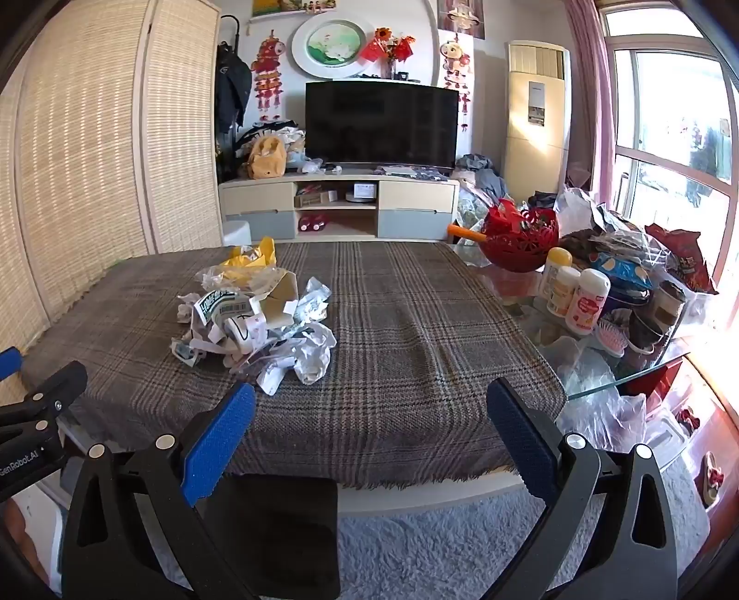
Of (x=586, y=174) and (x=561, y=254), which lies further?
(x=586, y=174)

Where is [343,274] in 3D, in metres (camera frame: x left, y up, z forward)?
(0.048, 0.056, 0.542)

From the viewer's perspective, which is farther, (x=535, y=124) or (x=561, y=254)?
(x=535, y=124)

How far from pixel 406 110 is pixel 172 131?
152.1 centimetres

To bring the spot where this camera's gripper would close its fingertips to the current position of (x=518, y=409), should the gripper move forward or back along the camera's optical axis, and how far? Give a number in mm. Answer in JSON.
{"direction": "back", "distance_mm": 51}

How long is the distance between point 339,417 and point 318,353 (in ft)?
0.27

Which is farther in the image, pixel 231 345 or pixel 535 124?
pixel 535 124

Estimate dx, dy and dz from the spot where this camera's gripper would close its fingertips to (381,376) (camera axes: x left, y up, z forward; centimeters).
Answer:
(-1.3, -4.6, 18.8)

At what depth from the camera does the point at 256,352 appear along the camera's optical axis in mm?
281

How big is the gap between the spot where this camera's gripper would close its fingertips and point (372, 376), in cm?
19.4

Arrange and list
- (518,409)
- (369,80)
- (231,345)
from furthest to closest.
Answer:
(369,80)
(231,345)
(518,409)

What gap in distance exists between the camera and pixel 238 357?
11.89 inches

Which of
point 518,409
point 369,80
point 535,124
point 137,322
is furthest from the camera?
point 369,80

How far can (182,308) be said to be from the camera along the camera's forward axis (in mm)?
380

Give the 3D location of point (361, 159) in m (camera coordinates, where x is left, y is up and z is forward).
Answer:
(0.051, 1.008, 1.810)

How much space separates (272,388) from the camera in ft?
0.95

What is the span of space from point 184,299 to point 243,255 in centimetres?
12.4

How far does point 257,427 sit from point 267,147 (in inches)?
67.45

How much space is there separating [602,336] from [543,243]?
23.2cm

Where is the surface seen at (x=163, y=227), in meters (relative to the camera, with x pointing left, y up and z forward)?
(0.738, 0.276, 0.800)

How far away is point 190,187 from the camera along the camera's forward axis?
36.40 inches

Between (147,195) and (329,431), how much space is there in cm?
94.7

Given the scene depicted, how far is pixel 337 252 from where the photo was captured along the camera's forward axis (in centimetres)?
64.4

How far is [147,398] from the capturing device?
25.1 cm

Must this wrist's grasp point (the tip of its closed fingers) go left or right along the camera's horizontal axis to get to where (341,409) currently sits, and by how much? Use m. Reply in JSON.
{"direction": "left", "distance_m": 0.029}

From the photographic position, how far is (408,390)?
0.977ft

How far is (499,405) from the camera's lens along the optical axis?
9.1cm
